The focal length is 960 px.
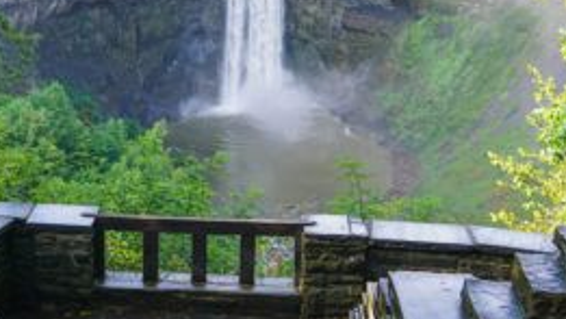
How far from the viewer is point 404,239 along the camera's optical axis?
27.0 feet

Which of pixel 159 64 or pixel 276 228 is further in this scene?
pixel 159 64

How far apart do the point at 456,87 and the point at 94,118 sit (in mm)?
12380

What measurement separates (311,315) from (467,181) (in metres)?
20.7

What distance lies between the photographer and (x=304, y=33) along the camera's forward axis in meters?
38.6

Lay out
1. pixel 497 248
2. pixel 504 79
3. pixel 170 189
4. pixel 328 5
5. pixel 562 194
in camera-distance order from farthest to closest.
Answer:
pixel 328 5, pixel 504 79, pixel 170 189, pixel 562 194, pixel 497 248

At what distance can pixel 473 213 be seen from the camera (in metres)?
26.0

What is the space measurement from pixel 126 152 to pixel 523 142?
1217cm

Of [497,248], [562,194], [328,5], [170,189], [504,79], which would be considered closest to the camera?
[497,248]

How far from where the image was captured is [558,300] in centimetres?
398

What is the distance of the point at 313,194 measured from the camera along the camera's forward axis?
29.3 meters

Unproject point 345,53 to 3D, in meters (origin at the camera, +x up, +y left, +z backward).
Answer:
(4.18, -2.44, -37.97)

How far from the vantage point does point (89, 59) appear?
35.3 m

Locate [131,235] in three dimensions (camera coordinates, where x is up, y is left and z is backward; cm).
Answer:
(-118, 235, -1479)

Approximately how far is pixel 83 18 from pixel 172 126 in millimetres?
5219

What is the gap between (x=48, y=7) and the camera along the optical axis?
33481mm

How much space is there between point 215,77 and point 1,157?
22.9 meters

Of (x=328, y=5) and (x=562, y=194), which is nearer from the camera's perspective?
(x=562, y=194)

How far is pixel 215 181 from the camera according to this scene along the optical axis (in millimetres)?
30211

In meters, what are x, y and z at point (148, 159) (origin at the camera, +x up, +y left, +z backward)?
(0.00, 2.76, -19.58)

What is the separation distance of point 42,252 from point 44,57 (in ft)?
87.4

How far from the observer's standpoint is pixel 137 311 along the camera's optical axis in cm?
864

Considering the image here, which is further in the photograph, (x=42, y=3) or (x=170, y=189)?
(x=42, y=3)
